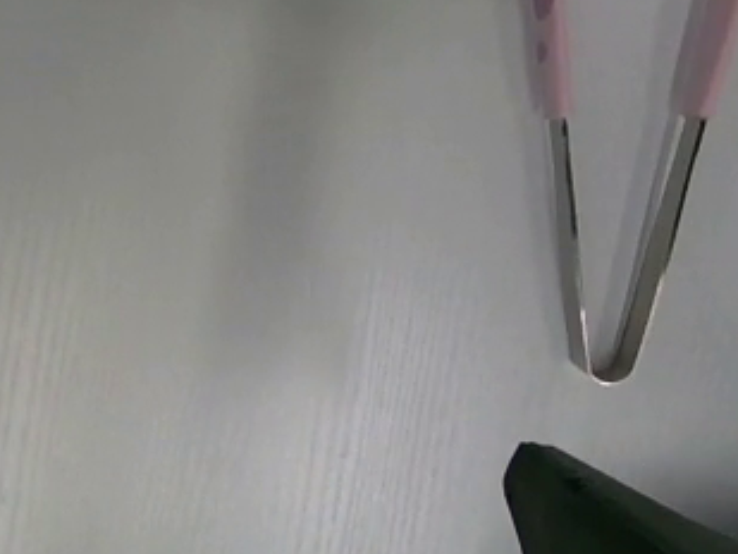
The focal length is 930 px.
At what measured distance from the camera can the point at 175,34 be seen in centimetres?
28.5

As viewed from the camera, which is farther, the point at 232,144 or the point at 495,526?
the point at 495,526

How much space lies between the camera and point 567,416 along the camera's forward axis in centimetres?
31.1

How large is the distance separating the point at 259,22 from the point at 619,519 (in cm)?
21.5

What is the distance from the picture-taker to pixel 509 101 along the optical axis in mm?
300

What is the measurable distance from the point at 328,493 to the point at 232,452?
0.03m

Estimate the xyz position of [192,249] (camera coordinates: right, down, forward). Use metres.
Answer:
(-0.056, -0.009, 0.291)

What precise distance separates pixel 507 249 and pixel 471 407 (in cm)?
5.2

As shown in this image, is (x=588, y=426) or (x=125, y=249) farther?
(x=588, y=426)

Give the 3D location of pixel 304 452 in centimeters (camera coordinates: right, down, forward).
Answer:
(-2.1, 5.7, 30.1)

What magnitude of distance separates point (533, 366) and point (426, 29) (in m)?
0.11

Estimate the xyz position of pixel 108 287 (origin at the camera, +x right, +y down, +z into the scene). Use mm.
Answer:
(-82, 3, 288)

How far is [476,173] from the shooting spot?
0.30 m

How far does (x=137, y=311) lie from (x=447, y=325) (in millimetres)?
99

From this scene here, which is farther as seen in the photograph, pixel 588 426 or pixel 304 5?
pixel 588 426

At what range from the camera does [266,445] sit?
0.30 meters

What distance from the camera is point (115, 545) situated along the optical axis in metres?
0.29

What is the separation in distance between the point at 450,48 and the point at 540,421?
122 millimetres

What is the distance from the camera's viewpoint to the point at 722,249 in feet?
1.03

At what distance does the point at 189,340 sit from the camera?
0.961 feet

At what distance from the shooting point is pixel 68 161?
28.4cm
